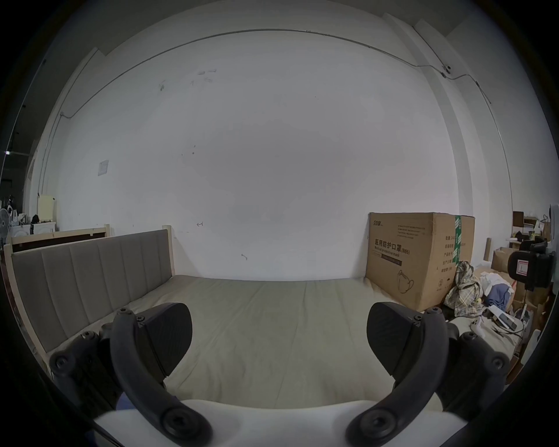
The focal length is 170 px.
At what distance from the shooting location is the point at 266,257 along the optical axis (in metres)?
1.144

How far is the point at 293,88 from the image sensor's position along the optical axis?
1078mm

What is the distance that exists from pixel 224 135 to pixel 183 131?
0.397m

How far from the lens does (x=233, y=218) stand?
3.697 ft

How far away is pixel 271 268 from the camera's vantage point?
1.148m

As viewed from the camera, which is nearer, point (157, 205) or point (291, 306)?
point (291, 306)

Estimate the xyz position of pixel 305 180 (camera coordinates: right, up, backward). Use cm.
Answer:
(18.2, 30.6, -112.2)

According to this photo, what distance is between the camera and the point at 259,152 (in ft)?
3.625

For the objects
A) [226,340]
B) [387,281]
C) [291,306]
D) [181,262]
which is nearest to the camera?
[226,340]

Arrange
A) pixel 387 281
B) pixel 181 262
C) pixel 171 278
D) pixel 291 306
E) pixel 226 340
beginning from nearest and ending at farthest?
pixel 226 340 → pixel 291 306 → pixel 387 281 → pixel 171 278 → pixel 181 262

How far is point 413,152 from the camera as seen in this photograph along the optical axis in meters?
1.115

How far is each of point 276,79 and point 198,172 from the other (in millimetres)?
1046

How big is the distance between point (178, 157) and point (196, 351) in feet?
4.264

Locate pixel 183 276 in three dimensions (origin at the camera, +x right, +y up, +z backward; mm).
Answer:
(-741, -403, -1097)

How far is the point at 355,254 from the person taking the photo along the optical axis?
1.164m

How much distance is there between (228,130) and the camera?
1.090 meters

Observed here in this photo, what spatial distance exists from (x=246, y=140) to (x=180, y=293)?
1116 millimetres

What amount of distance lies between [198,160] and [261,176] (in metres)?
0.515

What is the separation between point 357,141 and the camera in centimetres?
110.8

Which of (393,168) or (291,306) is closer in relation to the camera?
(291,306)

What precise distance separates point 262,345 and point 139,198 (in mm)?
1492

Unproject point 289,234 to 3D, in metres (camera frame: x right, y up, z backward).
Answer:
(0.067, -0.071, -1.140)

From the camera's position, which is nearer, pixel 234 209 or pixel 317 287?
pixel 317 287
